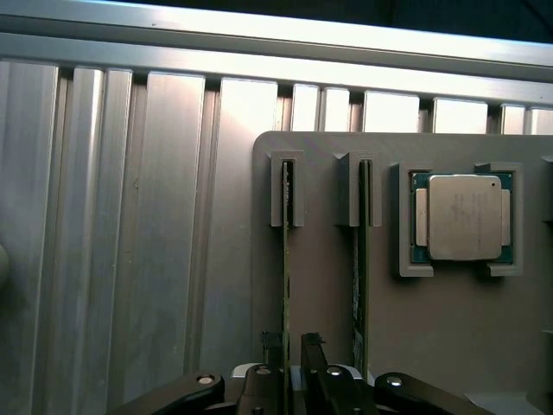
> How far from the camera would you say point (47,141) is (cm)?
18 cm.
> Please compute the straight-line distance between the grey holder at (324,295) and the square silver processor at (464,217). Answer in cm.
Estimated: 8 cm.
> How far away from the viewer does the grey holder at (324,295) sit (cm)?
That's 18 cm.
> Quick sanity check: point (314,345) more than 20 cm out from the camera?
No
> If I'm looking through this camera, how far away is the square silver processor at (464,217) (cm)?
Looks like 17 cm.
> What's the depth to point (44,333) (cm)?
Its depth is about 18 cm.
